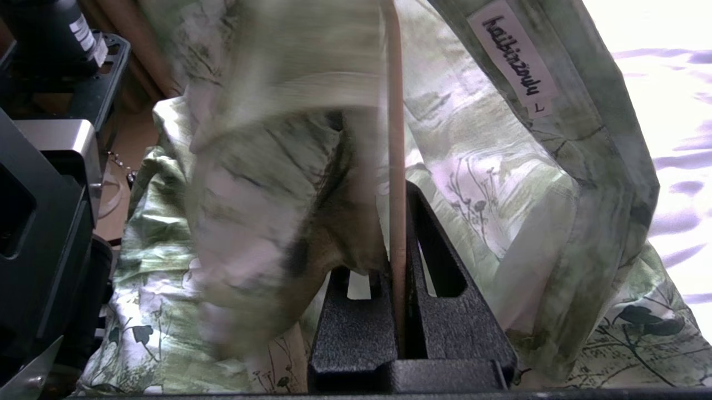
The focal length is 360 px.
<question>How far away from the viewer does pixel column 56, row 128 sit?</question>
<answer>The camera is 43.5 cm from pixel column 56, row 128.</answer>
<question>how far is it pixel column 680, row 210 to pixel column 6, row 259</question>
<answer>approx 58.0 cm</answer>
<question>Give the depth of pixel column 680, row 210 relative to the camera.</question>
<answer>Roughly 30.7 cm from the viewpoint.</answer>
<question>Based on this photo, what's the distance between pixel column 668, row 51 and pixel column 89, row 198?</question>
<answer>Roughly 71.9 cm in a straight line.</answer>
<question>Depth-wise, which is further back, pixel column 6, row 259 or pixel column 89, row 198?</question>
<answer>It would be pixel column 89, row 198.</answer>
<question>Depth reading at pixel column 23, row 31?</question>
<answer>Roughly 47.2 cm.</answer>
